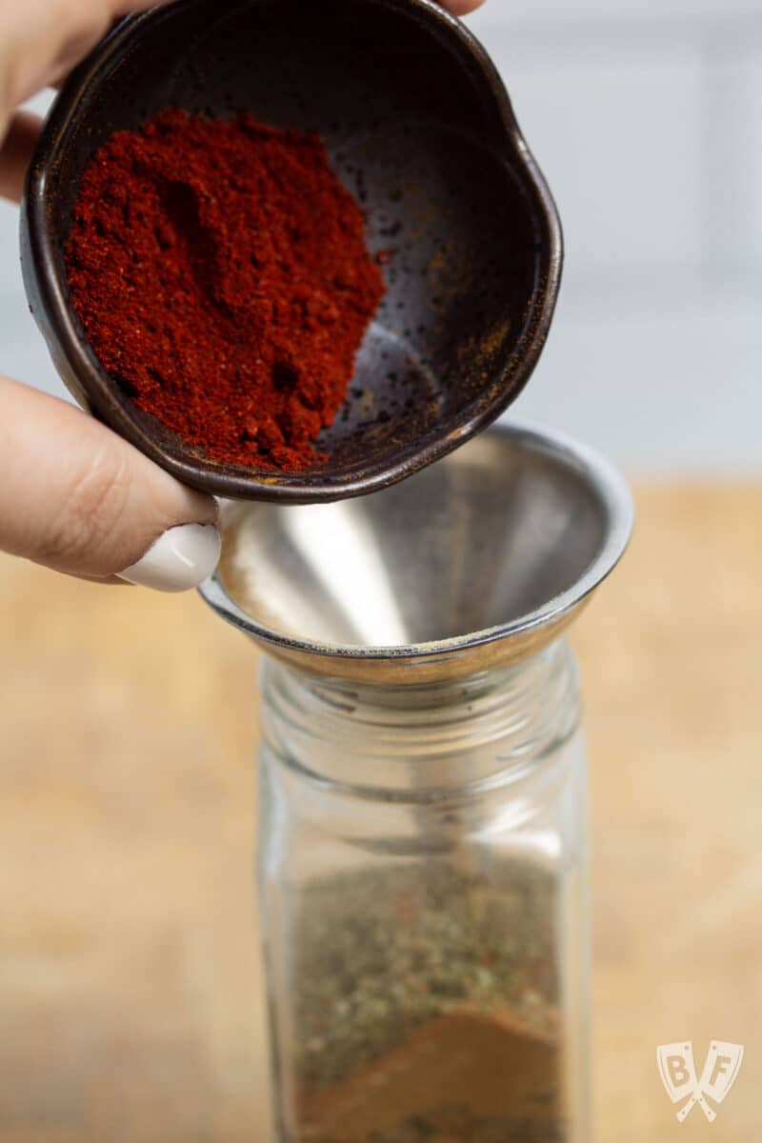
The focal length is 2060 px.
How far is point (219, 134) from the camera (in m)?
0.252
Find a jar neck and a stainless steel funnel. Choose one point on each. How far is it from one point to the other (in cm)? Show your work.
Jar neck: pixel (422, 725), depth ≈ 26.1 cm
Stainless steel funnel: pixel (431, 562), depth ≈ 28.6 cm
Offset in the image plane ≈ 2.1 cm
Depth offset = 28.6 - 26.1 = 2.5 cm
Total distance = √(offset in the image plane² + depth offset²) = √(2.1² + 2.5²) = 3.3 cm
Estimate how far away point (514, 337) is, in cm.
24.4
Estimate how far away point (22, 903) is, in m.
0.351
